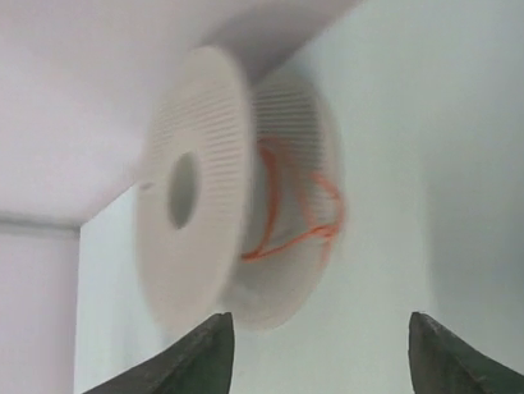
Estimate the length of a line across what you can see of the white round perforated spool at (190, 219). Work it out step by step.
Real span ~ 19.1 cm
Edges: (176, 332), (212, 48)
Apparent span = sqrt((212 - 176)**2 + (332 - 48)**2) = 286 px
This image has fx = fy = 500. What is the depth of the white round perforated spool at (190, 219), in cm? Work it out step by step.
Depth = focal length * real span / apparent span = 500 * 19.1 / 286 = 33.4 cm
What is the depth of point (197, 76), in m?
0.343
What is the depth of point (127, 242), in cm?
66.4
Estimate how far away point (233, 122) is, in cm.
29.5
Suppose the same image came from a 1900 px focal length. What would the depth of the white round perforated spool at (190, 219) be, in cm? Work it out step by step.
Depth = focal length * real span / apparent span = 1900 * 19.1 / 286 = 126.9 cm
